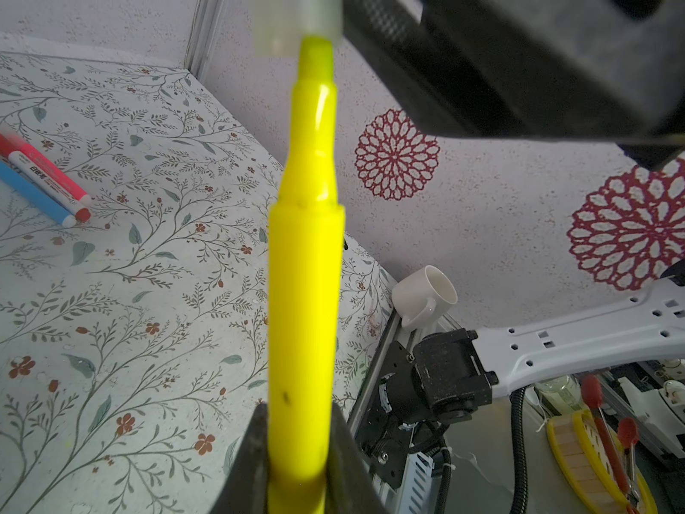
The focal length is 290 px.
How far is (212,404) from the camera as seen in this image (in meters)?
0.286

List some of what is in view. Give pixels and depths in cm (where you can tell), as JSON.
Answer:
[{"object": "pale translucent pen cap", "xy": [296, 26]}, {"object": "yellow pen", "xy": [303, 288], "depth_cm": 5.6}, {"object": "white cup", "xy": [424, 295], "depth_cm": 54.0}]

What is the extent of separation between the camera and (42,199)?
27.4cm

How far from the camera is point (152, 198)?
1.249 feet

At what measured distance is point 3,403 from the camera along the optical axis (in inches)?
7.39

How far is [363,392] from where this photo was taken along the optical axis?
1.396ft

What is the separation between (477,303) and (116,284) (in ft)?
2.157

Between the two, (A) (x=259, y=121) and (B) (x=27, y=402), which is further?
(A) (x=259, y=121)

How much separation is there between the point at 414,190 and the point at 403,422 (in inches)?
16.08

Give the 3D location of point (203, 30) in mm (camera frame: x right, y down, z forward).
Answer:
(-330, -502, 634)

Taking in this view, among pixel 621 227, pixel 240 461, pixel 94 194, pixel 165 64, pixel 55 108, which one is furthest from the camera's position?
pixel 165 64

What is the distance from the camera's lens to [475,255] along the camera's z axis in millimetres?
630

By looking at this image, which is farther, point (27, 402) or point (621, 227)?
point (621, 227)

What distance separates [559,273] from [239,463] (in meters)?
0.665

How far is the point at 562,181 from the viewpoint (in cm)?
53.2

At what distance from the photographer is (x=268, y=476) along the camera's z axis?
69 millimetres

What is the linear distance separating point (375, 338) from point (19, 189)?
51.4 cm

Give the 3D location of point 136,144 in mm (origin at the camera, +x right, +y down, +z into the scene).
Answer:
(-332, -170, 418)
